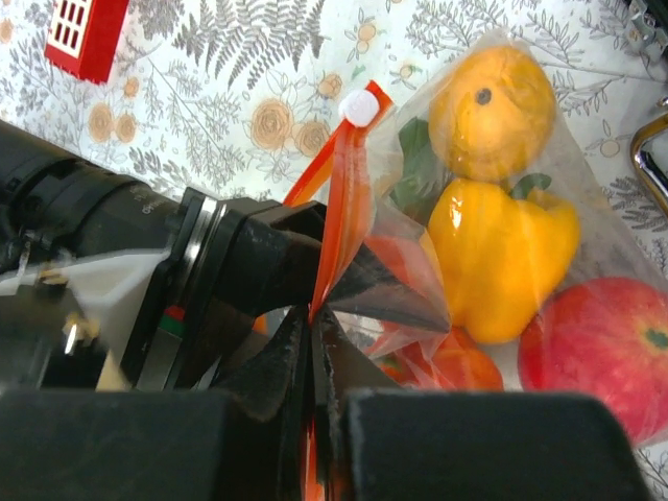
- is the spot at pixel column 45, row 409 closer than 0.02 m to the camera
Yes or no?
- no
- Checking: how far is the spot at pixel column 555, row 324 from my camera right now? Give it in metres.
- about 0.222 m
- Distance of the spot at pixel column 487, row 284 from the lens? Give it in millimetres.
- about 213 mm
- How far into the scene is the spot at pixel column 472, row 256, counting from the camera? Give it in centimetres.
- about 21.2 cm
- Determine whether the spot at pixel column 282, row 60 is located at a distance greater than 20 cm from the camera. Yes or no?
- yes
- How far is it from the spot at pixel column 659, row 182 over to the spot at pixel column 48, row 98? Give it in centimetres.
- about 57.1 cm
